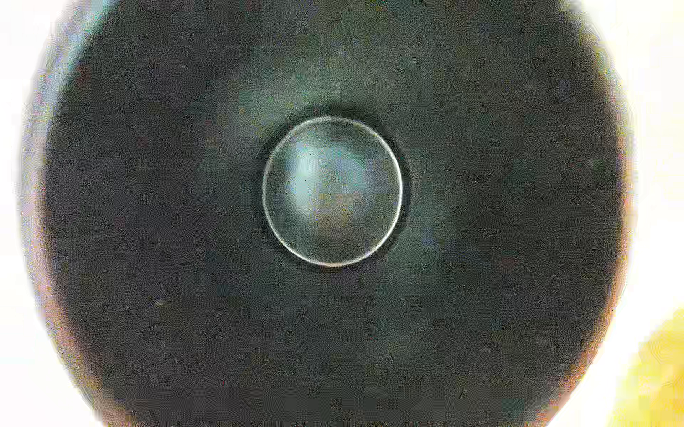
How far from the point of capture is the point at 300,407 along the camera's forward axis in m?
0.064

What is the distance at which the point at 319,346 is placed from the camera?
3.46 inches

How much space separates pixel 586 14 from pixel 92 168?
0.105 metres

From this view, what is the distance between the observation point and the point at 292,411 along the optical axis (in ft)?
0.205

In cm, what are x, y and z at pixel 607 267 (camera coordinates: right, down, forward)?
(6.0, 1.2, 5.3)

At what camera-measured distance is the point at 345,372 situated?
74 mm

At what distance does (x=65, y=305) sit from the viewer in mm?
46

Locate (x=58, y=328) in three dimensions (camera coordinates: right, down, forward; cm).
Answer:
(-5.1, 2.0, 4.4)

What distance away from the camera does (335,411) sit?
0.066m

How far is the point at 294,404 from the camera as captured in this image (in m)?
0.065

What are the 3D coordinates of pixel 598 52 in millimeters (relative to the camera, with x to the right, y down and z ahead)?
(51, -30, 48)

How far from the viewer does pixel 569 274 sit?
59 mm

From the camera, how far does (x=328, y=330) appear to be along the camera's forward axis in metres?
0.097

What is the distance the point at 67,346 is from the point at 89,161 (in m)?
0.034
